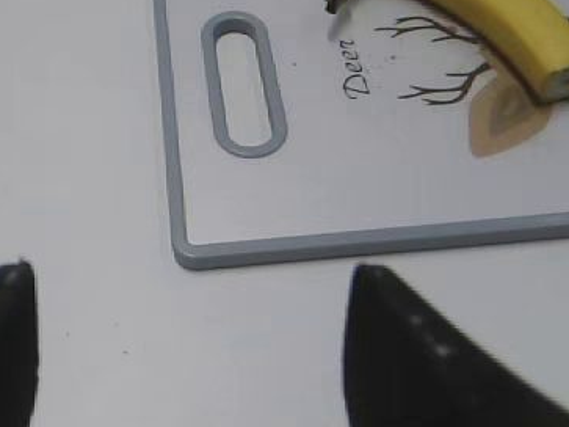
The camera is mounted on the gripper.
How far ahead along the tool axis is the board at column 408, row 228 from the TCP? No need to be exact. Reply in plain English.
23 cm forward.
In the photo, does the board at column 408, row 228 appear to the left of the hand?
Nope.
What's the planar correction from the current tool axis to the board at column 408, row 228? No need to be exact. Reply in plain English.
The gripper should go 11 cm right and 11 cm down.
